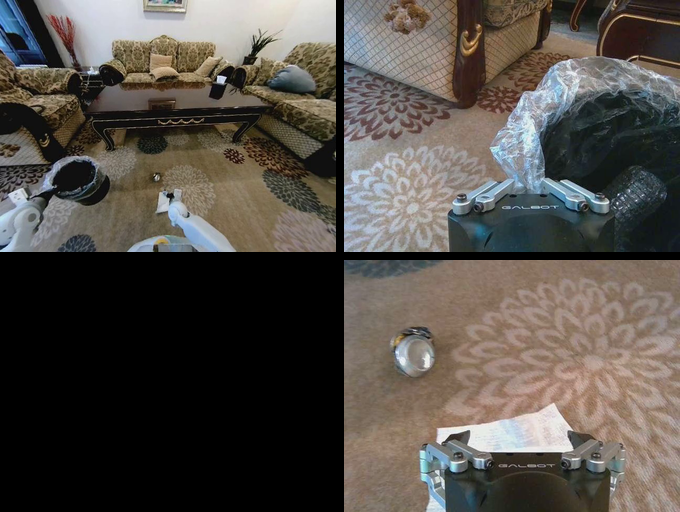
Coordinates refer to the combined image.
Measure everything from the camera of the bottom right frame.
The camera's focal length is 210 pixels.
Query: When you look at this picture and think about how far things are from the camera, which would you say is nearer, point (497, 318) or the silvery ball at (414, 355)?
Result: The silvery ball at (414, 355)
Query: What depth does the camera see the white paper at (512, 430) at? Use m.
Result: ~0.27m
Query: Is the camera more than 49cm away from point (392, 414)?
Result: No
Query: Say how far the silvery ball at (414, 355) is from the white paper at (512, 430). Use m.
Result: ~0.18m
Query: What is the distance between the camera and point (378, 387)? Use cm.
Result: ~33cm
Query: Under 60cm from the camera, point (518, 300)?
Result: Yes
